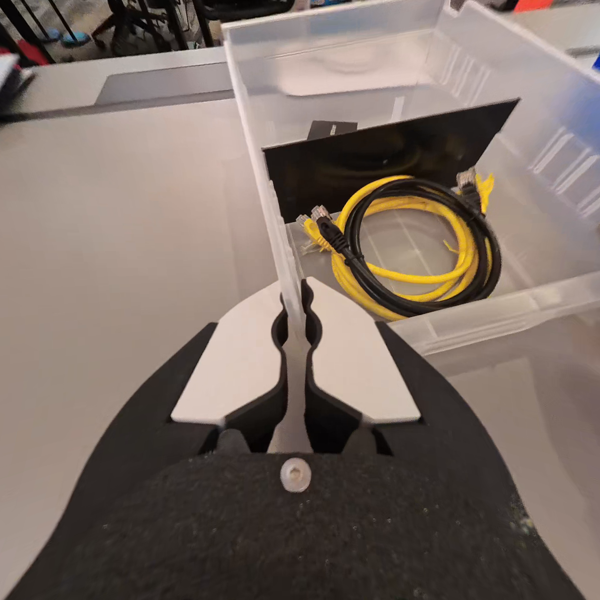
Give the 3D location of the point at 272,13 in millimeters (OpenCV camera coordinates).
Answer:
(-137, -1440, 1265)

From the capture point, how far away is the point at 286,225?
23.9 cm

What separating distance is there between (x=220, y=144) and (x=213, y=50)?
27.4cm

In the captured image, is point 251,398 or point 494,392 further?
point 494,392

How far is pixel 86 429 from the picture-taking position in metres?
0.17

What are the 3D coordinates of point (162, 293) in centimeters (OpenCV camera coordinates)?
(-11.8, -0.5, 21.6)

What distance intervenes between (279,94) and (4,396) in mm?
435

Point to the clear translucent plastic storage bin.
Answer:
(406, 65)

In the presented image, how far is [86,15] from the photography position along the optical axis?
2565 millimetres

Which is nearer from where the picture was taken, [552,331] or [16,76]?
[552,331]

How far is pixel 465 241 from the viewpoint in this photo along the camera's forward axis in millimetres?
206

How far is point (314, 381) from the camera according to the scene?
0.237 ft

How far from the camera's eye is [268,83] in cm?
25.7

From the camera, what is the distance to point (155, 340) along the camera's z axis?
0.20m

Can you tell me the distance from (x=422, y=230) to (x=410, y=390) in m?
0.20

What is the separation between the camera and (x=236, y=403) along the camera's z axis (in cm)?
6.6

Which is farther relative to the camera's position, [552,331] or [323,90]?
[323,90]

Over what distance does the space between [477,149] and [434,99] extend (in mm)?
98
